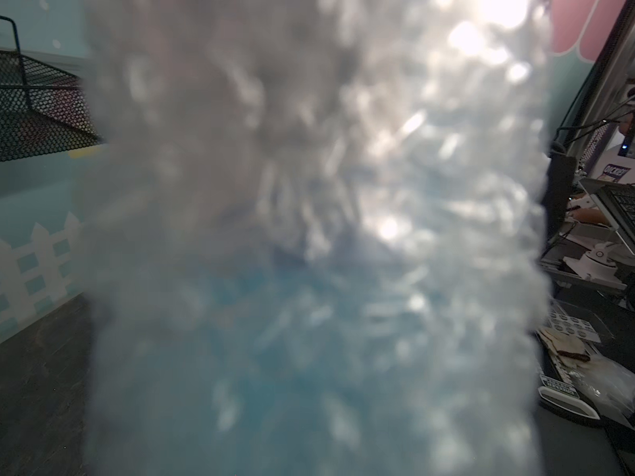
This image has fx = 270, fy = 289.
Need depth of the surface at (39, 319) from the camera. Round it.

About 0.54 m.

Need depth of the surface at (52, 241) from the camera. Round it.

About 0.58 m.

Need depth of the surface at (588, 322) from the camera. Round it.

About 0.77 m.

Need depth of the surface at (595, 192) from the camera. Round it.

About 0.53 m.

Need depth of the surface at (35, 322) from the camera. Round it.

About 0.53 m.

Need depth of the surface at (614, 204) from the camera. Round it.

About 0.51 m.

